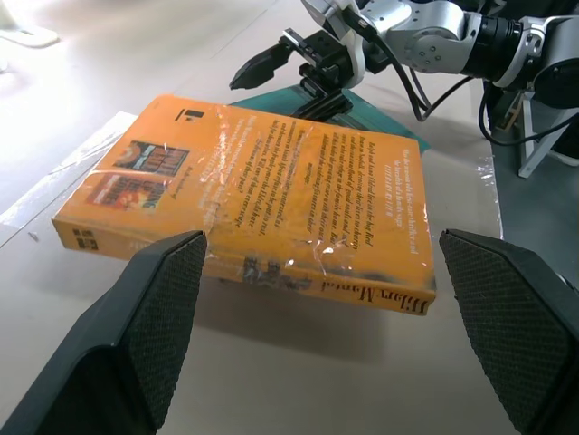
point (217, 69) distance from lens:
43.6 cm
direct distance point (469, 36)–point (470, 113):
13.7 cm
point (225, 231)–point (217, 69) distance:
31.6 cm
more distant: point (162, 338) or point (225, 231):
point (225, 231)
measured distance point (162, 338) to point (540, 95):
38.6 cm
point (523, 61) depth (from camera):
32.3 cm
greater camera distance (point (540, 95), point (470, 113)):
point (470, 113)
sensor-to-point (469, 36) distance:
32.0 cm
